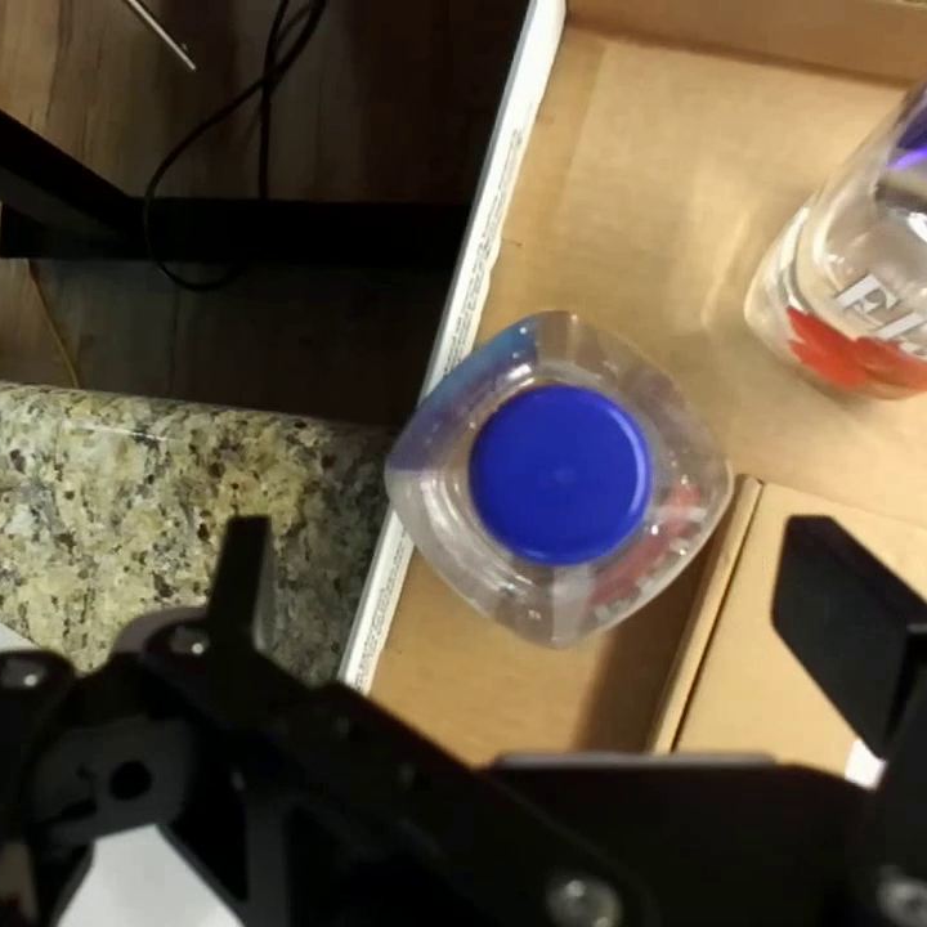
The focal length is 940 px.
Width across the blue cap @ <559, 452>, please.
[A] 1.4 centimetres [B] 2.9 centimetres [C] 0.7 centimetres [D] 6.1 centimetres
[B]

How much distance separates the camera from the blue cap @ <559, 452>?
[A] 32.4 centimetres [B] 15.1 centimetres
[B]

